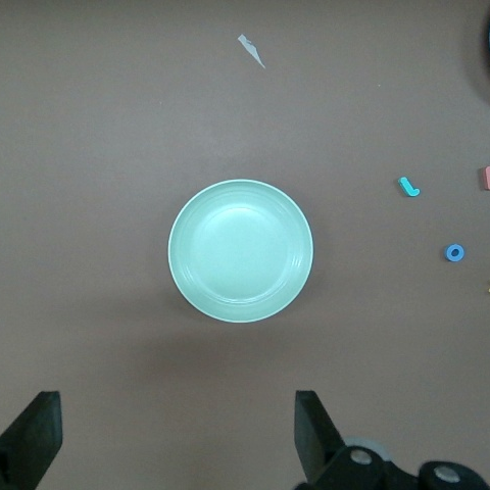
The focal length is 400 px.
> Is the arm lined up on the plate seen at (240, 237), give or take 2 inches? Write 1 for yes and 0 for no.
0
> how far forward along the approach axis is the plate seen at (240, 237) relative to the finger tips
around 0.40 metres
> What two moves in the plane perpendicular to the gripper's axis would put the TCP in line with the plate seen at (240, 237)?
right by 0.06 metres and up by 0.04 metres
